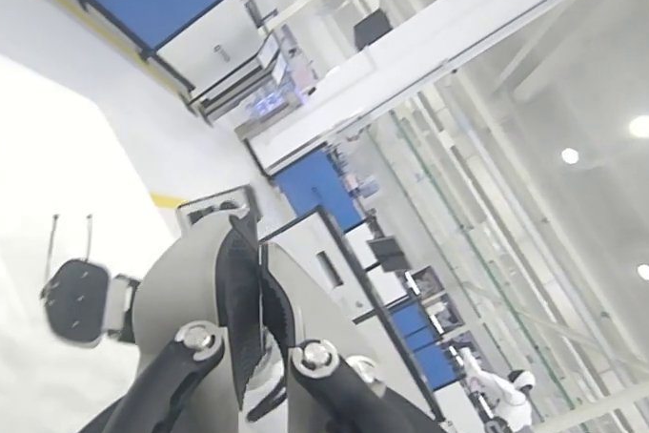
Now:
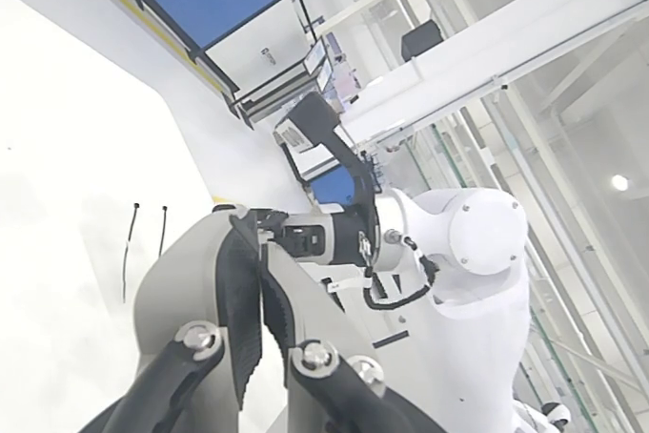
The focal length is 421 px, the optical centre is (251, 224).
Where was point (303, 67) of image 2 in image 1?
[257, 62]
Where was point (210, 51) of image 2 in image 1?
[161, 51]
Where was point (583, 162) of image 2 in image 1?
[534, 139]
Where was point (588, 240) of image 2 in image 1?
[544, 213]
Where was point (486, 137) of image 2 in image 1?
[443, 120]
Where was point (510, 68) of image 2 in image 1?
[458, 52]
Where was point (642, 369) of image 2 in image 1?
[601, 331]
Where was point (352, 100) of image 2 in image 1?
[309, 92]
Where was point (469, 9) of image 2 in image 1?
out of view
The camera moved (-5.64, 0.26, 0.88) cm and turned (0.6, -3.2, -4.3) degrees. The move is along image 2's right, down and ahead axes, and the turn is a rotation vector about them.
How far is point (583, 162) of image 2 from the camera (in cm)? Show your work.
In image 1: (534, 139)
Lens distortion: small
Without the rotation = (534, 139) rotated by (-0.6, 3.2, 4.3) degrees = (575, 163)
Disparity in x = 575 − 583 = -8 px, too small to triangulate
Estimated depth ≈ 367.9 cm
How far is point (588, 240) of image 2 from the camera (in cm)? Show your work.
In image 1: (544, 213)
Lens distortion: small
Without the rotation = (544, 213) rotated by (-0.6, 3.2, 4.3) degrees = (580, 241)
Disparity in x = 580 − 588 = -8 px, too small to triangulate
Estimated depth ≈ 377.9 cm
